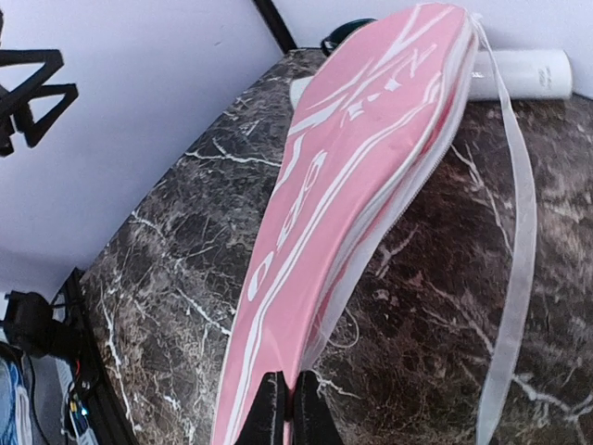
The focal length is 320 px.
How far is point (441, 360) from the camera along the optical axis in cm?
23.0

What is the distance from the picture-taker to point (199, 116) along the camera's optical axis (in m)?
0.663

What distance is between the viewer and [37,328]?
1.141 feet

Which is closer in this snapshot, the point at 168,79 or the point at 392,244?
the point at 392,244

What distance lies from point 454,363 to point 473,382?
0.024m

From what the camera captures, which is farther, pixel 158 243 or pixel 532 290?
pixel 158 243

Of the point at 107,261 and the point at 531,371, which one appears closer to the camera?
the point at 531,371

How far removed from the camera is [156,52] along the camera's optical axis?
1.769 ft

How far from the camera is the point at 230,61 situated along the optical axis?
653mm

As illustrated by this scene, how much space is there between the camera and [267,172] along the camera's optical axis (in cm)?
45.9

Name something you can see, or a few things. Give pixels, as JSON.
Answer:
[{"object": "pink bag", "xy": [352, 176]}]

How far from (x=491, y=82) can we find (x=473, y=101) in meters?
0.049

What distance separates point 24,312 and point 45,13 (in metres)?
0.505

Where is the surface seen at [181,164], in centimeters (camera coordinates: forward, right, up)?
(59.3, -21.0, 11.5)

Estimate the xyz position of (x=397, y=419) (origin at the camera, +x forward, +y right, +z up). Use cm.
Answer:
(21.9, 9.1, -16.3)

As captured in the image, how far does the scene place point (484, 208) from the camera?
0.282 m

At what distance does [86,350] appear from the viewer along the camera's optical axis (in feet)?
1.363

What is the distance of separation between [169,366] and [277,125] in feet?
1.317
